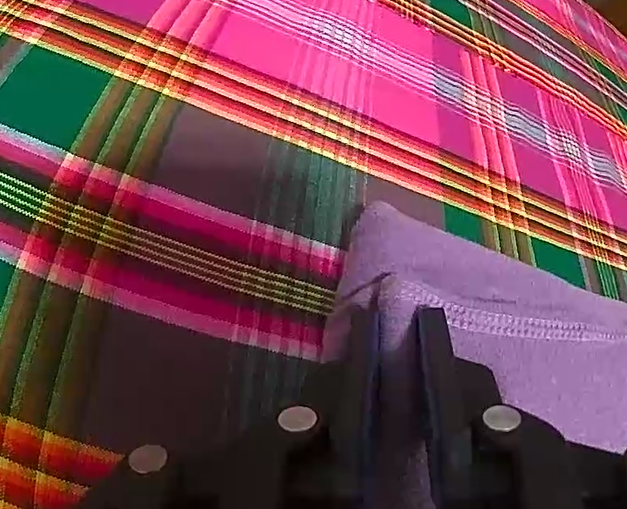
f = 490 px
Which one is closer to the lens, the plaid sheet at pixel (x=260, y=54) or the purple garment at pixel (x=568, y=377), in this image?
purple garment

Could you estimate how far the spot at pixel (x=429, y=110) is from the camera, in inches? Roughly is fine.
9

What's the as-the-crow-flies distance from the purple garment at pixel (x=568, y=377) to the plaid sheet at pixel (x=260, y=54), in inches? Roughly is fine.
7

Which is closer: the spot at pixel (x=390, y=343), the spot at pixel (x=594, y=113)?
spot at pixel (x=390, y=343)

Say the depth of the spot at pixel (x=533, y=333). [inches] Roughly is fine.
5

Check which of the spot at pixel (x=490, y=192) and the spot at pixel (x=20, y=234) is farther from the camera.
spot at pixel (x=490, y=192)

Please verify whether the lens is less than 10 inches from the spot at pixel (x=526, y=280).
Yep

